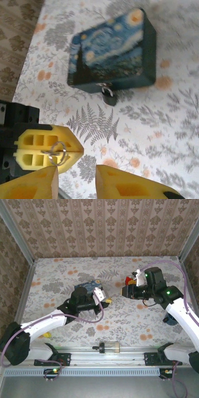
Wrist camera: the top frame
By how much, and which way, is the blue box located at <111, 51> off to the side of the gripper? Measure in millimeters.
right 71
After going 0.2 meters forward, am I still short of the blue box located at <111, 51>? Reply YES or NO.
YES
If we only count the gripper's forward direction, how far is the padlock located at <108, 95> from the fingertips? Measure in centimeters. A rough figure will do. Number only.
28
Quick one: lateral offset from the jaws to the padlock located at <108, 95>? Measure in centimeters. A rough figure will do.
right 7
